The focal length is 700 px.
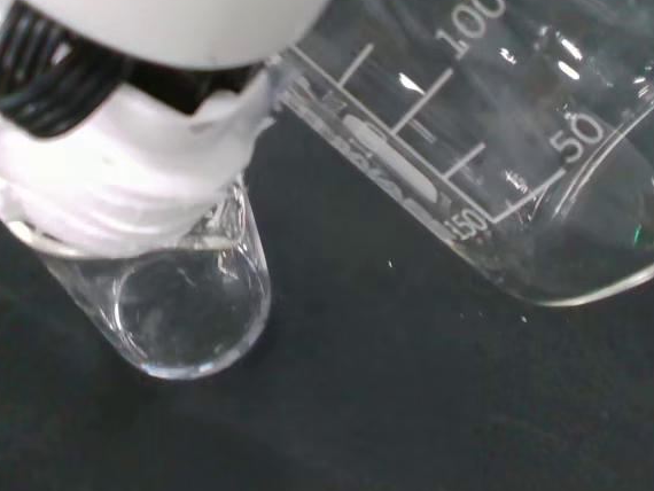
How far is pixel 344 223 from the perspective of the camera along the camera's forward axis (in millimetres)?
296

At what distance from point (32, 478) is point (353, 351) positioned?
0.122 metres

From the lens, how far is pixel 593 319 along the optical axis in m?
0.270

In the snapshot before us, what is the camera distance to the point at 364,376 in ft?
0.858

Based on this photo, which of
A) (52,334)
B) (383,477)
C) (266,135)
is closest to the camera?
(383,477)

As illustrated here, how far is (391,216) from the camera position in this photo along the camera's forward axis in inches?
11.69

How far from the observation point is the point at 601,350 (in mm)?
263

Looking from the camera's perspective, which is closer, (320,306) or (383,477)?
(383,477)

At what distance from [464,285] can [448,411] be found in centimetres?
5.2

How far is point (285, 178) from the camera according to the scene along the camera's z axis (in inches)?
12.18

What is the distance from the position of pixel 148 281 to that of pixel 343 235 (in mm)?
81

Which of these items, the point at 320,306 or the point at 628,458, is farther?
the point at 320,306

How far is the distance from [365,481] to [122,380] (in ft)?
0.319

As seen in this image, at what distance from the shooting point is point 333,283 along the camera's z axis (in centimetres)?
28.2

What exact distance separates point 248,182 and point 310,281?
57 mm

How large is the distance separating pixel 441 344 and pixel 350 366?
0.036 meters

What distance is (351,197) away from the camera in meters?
0.303

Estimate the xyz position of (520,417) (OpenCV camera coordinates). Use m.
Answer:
(0.069, 0.061, 0.252)

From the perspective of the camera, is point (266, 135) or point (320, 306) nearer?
point (320, 306)

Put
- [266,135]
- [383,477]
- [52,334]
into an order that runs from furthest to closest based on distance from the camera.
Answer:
1. [266,135]
2. [52,334]
3. [383,477]

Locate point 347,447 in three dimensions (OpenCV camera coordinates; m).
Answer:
(0.007, 0.072, 0.249)

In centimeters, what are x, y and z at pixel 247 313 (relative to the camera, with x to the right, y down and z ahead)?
(-3.1, 2.7, 27.3)

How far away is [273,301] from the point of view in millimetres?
278
